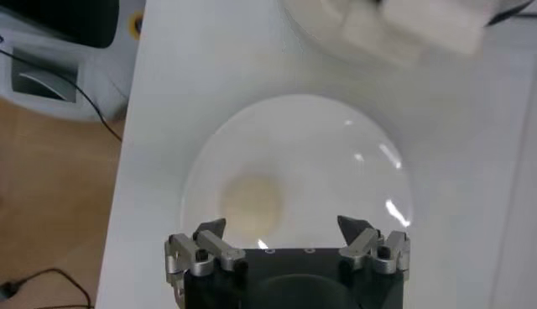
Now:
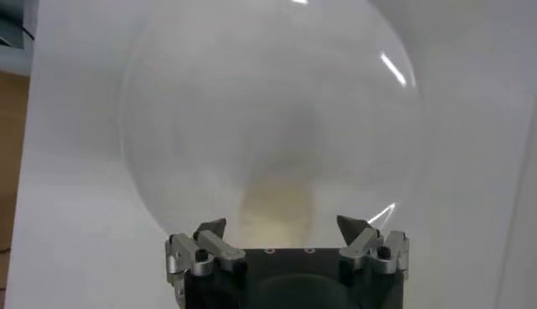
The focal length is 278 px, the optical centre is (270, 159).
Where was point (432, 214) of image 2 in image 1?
[423, 277]
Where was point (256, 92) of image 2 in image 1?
[280, 186]
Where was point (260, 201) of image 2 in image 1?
hidden
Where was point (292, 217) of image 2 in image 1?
hidden
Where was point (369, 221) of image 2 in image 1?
hidden
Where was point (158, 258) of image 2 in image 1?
out of view
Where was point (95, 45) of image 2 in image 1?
[161, 154]
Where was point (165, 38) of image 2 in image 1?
[214, 151]
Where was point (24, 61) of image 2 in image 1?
[74, 112]
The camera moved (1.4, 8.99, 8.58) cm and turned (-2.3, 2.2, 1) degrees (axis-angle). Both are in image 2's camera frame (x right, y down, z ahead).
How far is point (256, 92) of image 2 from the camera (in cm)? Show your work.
Match in image 1: (280, 186)
Lens distortion: small
With the camera's turn undone = (280, 186) rotated by (2.3, -2.2, -1) degrees = (270, 175)
Shift in y = 175 - 92 = 83 px
Pixels from centre = 175 - 159 = 16 px
Depth = (focal length · move down - pixels from centre · move ahead) / shift = (278 · 8.99 - 16 · 8.58) / 83 = (2499.22 - 137.28) / 83 = 2361.94 / 83 = 28.5 cm
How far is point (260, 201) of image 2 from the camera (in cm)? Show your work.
Match in image 1: hidden, so can't triangulate
Depth ≈ 30.3 cm
